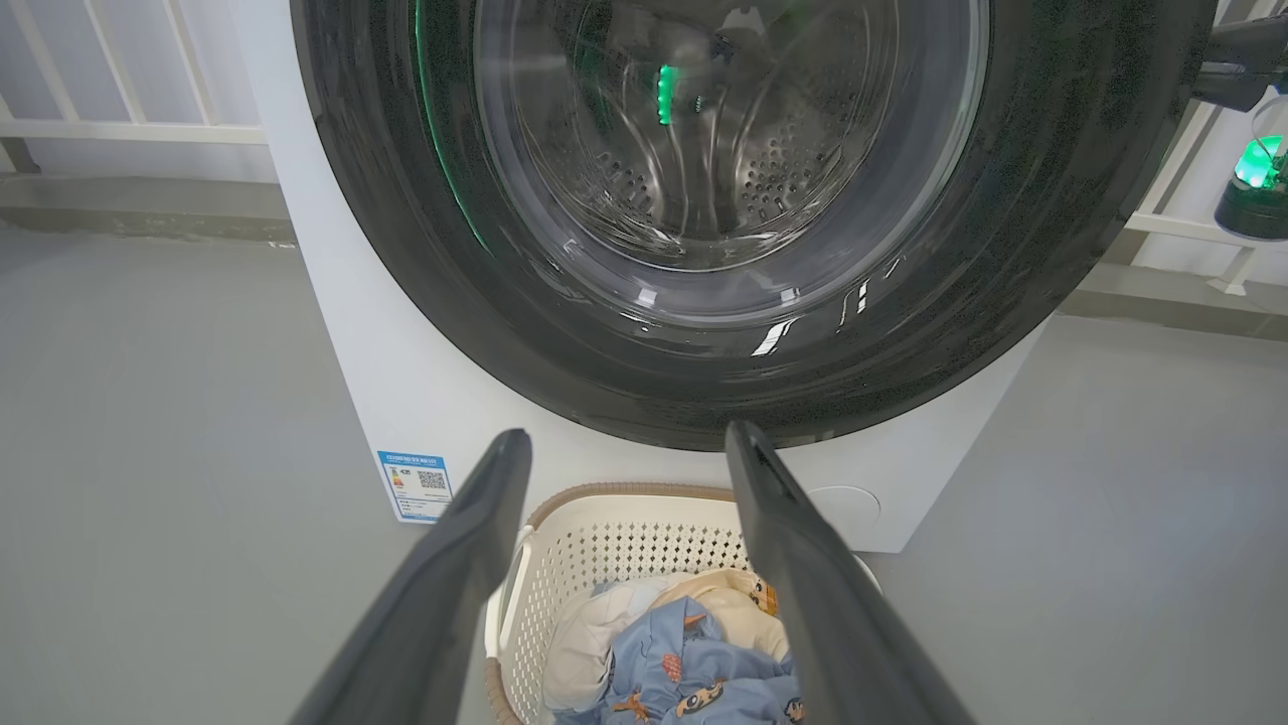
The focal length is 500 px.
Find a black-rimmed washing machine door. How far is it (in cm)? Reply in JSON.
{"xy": [1007, 251], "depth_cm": 30.8}
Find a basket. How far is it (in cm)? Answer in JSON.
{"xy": [624, 544], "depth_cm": 50.2}
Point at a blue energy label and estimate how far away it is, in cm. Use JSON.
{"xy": [414, 484], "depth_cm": 51.2}
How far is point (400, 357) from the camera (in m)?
0.418
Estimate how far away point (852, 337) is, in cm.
35.9
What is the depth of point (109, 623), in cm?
45.1
